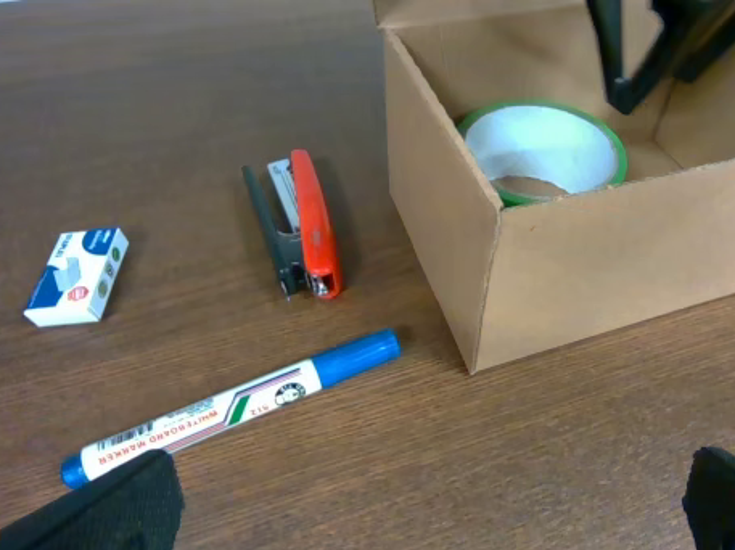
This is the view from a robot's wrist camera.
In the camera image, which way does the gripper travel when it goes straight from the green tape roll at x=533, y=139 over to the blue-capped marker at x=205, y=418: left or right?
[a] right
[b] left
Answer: [b] left
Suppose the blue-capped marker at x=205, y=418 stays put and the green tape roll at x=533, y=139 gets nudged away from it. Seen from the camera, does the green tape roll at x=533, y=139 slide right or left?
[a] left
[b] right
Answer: [b] right
